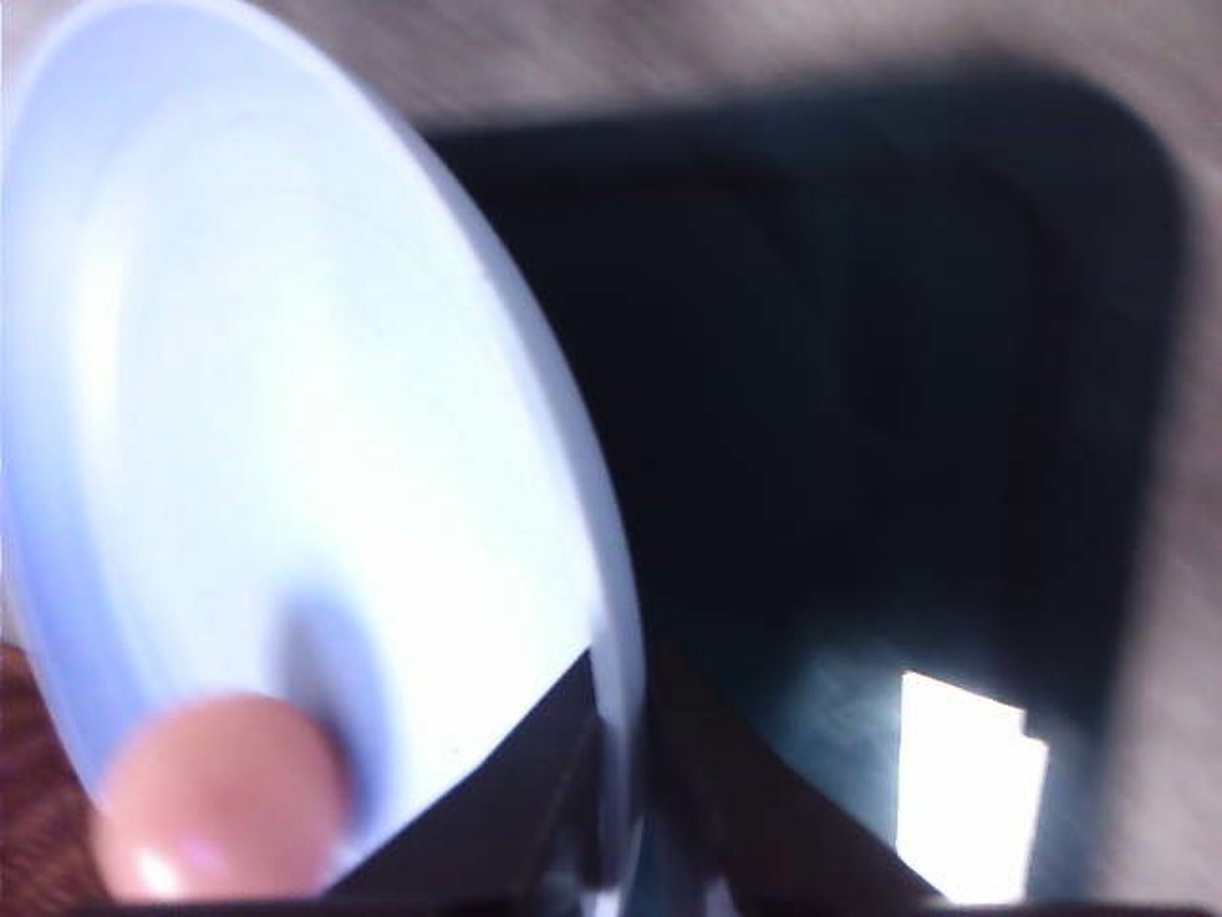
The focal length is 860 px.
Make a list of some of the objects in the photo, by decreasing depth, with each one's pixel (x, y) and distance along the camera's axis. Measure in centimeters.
1. brown woven object: [46, 868], 26.6 cm
2. pink round object: [241, 795], 15.9 cm

